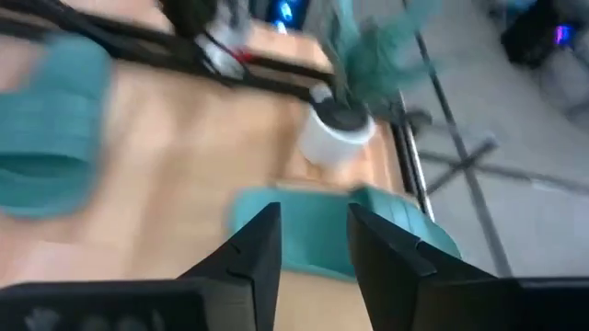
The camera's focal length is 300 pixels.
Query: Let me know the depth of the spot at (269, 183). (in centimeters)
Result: That's 40.3 cm.
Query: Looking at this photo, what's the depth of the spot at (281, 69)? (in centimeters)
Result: The spot at (281, 69) sits about 51.0 cm away.
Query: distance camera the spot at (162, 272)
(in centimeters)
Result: 31.2 cm.
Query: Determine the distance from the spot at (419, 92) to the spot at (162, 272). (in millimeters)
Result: Somewhere around 2100 mm.
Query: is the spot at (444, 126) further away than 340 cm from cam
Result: No
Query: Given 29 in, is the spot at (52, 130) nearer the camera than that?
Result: Yes
